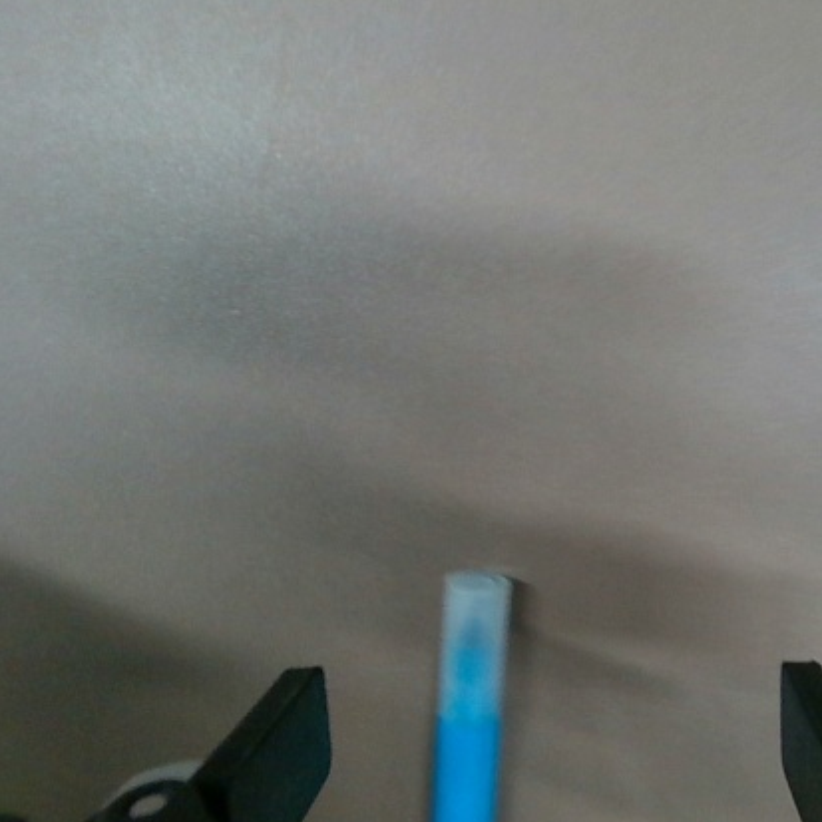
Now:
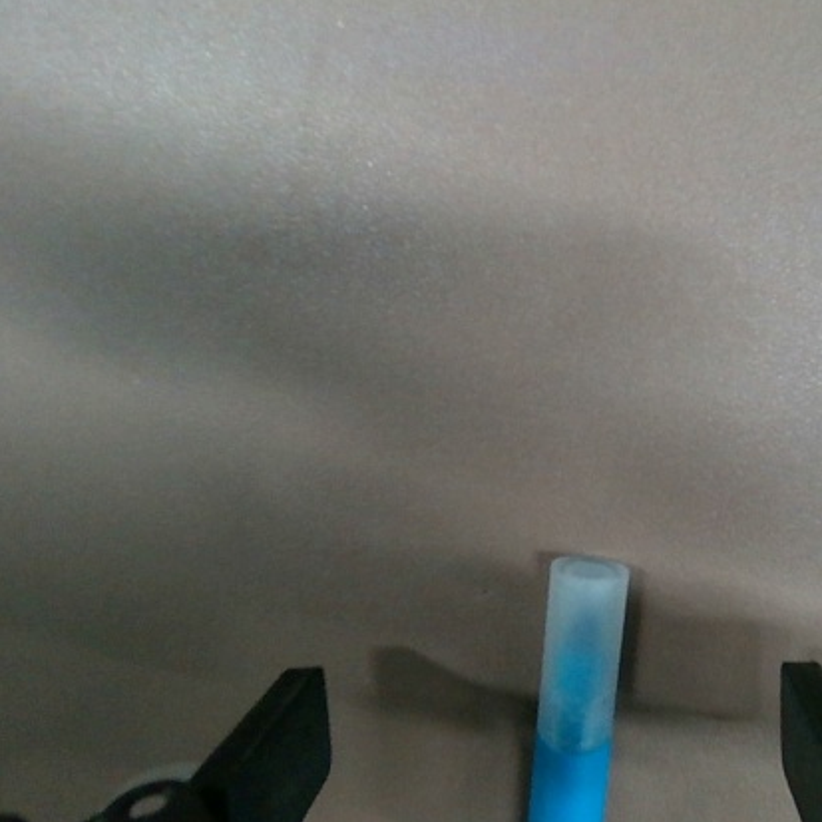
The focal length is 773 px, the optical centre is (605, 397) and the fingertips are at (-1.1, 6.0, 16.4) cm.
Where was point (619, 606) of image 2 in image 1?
[503, 610]
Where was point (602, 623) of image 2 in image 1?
[487, 625]
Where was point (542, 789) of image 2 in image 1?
[441, 765]
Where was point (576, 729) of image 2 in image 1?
[466, 710]
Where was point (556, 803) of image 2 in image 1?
[451, 780]
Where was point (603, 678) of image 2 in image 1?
[489, 668]
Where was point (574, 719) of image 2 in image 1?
[464, 702]
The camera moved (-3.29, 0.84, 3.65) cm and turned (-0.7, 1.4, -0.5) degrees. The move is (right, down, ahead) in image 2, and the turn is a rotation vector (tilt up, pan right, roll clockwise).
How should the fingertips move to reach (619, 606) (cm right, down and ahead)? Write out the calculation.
Match in image 1: (503, 610)
Lens distortion: small
With the camera's turn undone = (503, 610) rotated by (0.7, -1.4, 0.5) degrees = (482, 600)
Shift in x = 482 - 619 = -137 px
Pixels from centre = 482 - 605 = -123 px
Depth = (focal length × move right - pixels from centre × move ahead) / shift = (773 × (-3.29) - (-123) × 3.65) / (-137) = (-2543.17 - (-448.95)) / (-137) = -2094.22 / (-137) = 15.3 cm
Right of the camera = (x - centre x) × depth / focal length = (619 - 605) × 15.3 / 773 = 0.3 cm
Down from the camera = (y - centre y) × depth / focal length = (606 - 397) × 15.3 / 773 = 4.1 cm
Offset = (right, down, depth) - fingertips = (0.3, 4.1, 15.3) - (-1.1, 6.0, 16.4) = (1.4, -1.9, -1.1) cm
Between the fingers? no
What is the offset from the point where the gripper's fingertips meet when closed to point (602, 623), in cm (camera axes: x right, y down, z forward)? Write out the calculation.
Match in image 1: (487, 625)
Lens distortion: small
With the camera's turn undone = (487, 625) rotated by (0.7, -1.4, 0.5) degrees = (466, 615)
Shift in x = 466 - 602 = -136 px
Pixels from centre = 466 - 605 = -139 px
Depth = (focal length × move right - pixels from centre × move ahead) / shift = (773 × (-3.29) - (-139) × 3.65) / (-136) = (-2543.17 - (-507.35)) / (-136) = -2035.82 / (-136) = 15.0 cm
Right of the camera = (x - centre x) × depth / focal length = (602 - 605) × 15.0 / 773 = -0.1 cm
Down from the camera = (y - centre y) × depth / focal length = (623 - 397) × 15.0 / 773 = 4.4 cm
Offset = (right, down, depth) - fingertips = (-0.1, 4.4, 15.0) - (-1.1, 6.0, 16.4) = (1.0, -1.6, -1.4) cm
Between the fingers? maybe
